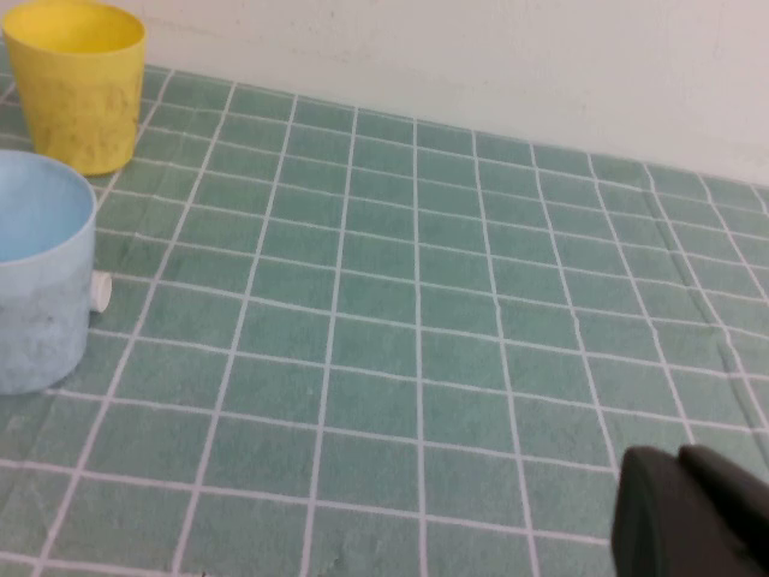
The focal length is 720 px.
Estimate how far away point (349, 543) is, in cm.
30.8
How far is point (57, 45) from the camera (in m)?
0.452
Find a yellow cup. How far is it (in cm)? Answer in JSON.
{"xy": [78, 85], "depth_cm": 41.6}
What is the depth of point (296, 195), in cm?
49.6
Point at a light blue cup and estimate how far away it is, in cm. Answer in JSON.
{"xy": [42, 289], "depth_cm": 28.5}
